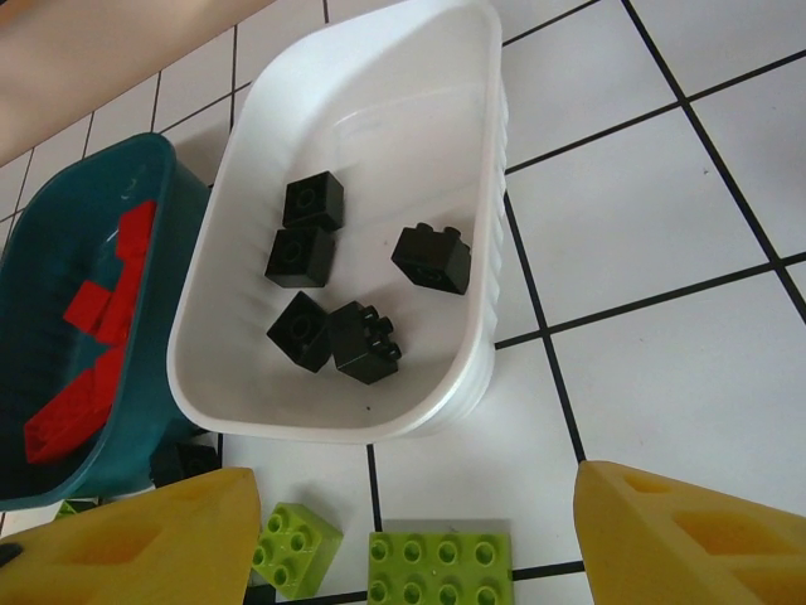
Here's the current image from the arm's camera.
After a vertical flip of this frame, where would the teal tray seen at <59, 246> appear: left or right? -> left
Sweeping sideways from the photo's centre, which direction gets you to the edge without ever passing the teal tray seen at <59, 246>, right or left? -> right
